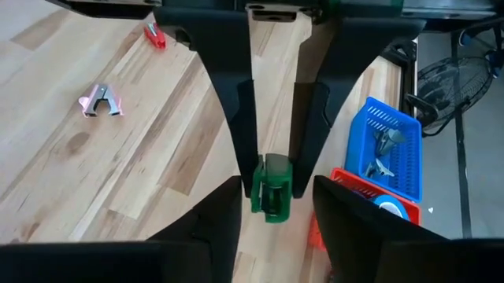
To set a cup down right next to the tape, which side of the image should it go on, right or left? right
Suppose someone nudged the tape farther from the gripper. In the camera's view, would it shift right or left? right
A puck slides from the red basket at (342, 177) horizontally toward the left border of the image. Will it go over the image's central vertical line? yes
